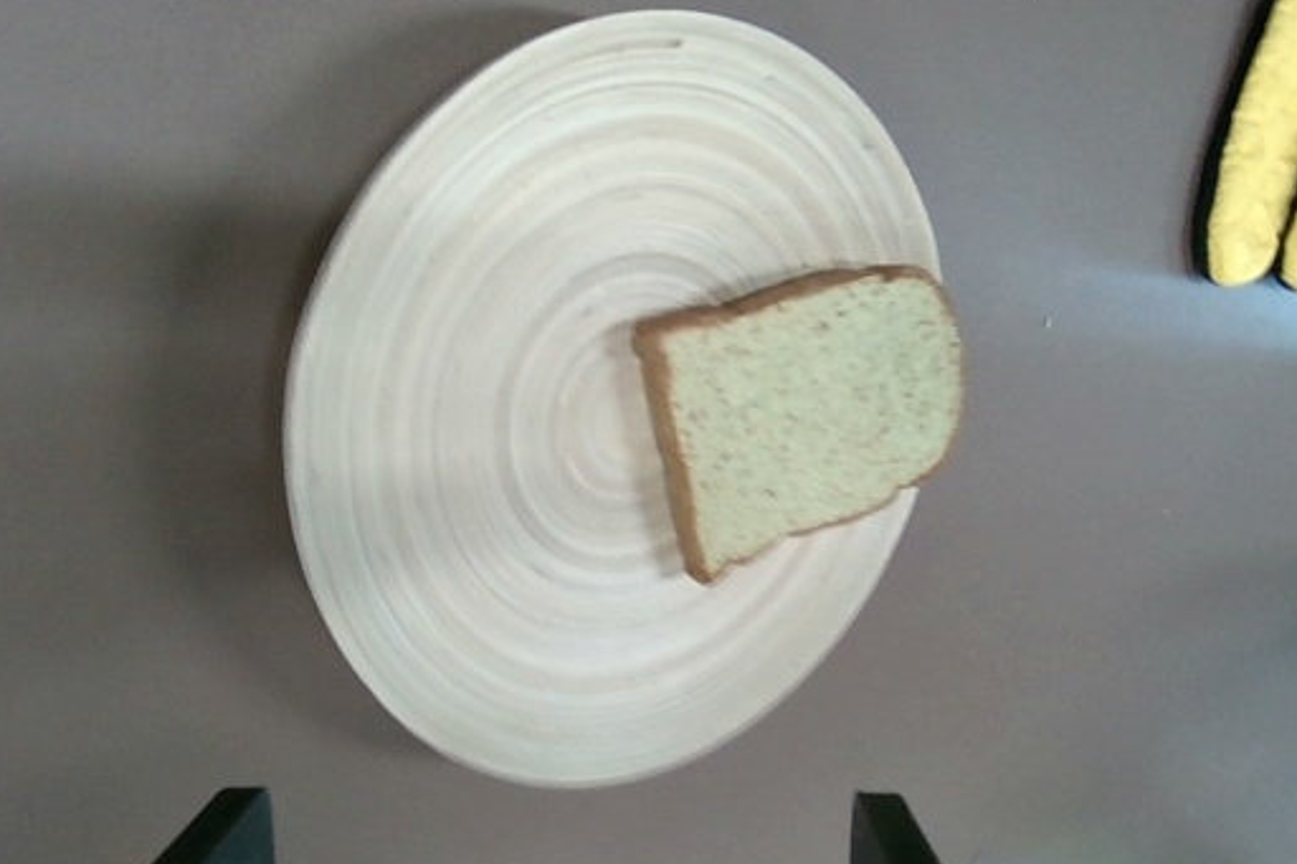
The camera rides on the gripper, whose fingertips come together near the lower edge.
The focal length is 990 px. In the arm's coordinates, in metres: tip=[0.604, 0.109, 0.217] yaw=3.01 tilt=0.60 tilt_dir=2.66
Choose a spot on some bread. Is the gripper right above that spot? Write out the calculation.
Bread: at (804, 399)
Going straight down, the gripper lands at: (252, 514)
Offset right in the image: about 0.221 m
Offset up in the image: about 0.019 m
Image right, in the arm's axes = (cos(yaw), sin(yaw)) = (cos(3.01), sin(3.01)) = (-0.991, 0.131)
Image up, in the arm's axes = (-sin(yaw), cos(yaw)) = (-0.131, -0.991)
Move = offset right * image right + offset up * image up = 0.221 * (-0.991, 0.131) + 0.019 * (-0.131, -0.991) = (-0.222, 0.010) m
Goal = tip + move = (0.604, 0.109) + (-0.222, 0.010) = (0.382, 0.119) m
Distance to move = sqrt((-0.222)^2 + 0.010^2) = 0.222 m
Lined up (within 0.02 m)? 0.222 >= 0.02, so no
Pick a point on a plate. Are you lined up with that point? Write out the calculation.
Plate: at (647, 163)
Going straight down, the gripper lands at: (252, 514)
Offset right in the image: about 0.152 m
Offset up in the image: about 0.116 m
Image right, in the arm's axes = (cos(yaw), sin(yaw)) = (cos(3.01), sin(3.01)) = (-0.991, 0.131)
Image up, in the arm's axes = (-sin(yaw), cos(yaw)) = (-0.131, -0.991)
Move = offset right * image right + offset up * image up = 0.152 * (-0.991, 0.131) + 0.116 * (-0.131, -0.991) = (-0.166, -0.095) m
Goal = tip + move = (0.604, 0.109) + (-0.166, -0.095) = (0.438, 0.014) m
Distance to move = sqrt((-0.166)^2 + (-0.095)^2) = 0.191 m
Lined up (within 0.02 m)? 0.191 >= 0.02, so no
